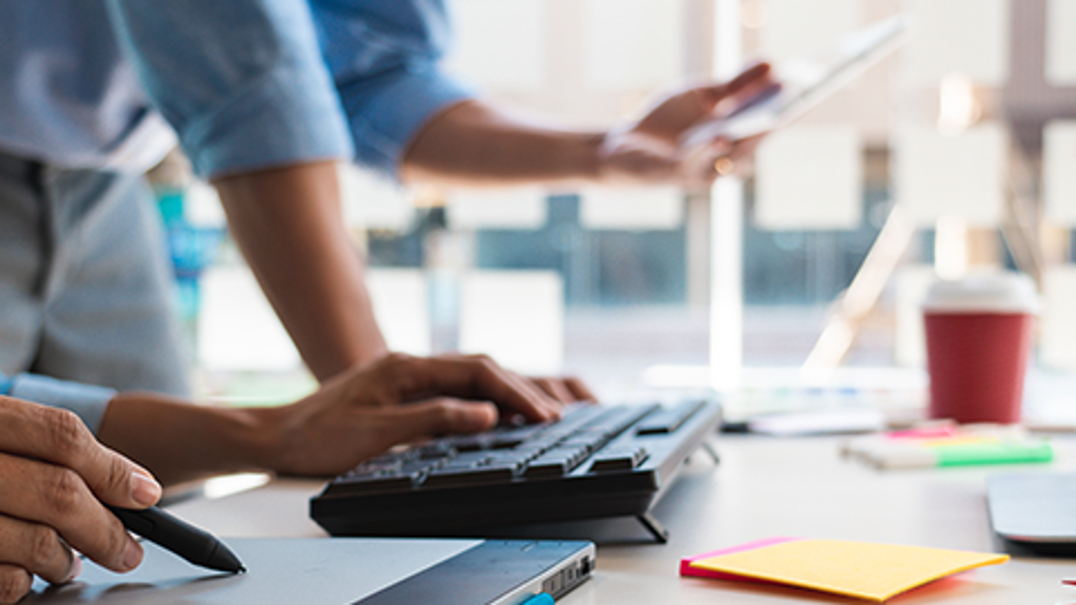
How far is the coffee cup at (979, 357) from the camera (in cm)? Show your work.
Edge pixels: (979, 272), (979, 423)
Real span ≈ 13.5 cm
Span in pixels = 423 − 272 = 151 px
Focal length ≈ 1200 px
Distance from the camera = focal length × real span ÷ span in pixels = 1200 × 13.5 ÷ 151 = 107.3 cm
